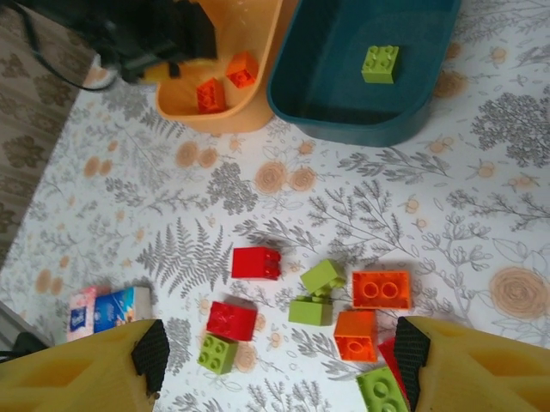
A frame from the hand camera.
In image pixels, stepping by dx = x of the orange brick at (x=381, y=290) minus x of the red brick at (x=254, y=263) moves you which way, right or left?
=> right
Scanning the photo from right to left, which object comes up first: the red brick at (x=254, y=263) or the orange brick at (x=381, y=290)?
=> the orange brick
